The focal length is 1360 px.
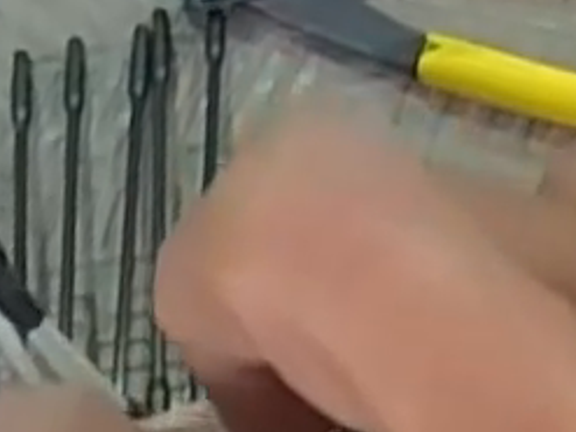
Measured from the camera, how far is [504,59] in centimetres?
29.3

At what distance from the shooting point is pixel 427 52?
0.30 meters

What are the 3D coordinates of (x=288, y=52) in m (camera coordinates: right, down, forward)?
(0.000, -0.038, 0.314)

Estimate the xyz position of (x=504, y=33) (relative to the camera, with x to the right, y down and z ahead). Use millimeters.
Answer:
(50, -42, 310)

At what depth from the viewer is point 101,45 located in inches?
12.72

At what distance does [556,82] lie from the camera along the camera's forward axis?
288 millimetres

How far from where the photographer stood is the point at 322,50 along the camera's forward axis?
31.5cm

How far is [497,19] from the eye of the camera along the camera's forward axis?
0.31m

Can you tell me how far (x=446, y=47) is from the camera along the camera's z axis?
0.30 meters

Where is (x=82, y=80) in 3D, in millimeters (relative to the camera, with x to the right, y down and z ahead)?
(-47, -31, 317)

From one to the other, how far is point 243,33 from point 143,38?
0.075ft

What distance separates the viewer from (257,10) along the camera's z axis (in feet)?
1.04

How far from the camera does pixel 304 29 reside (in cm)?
31.6
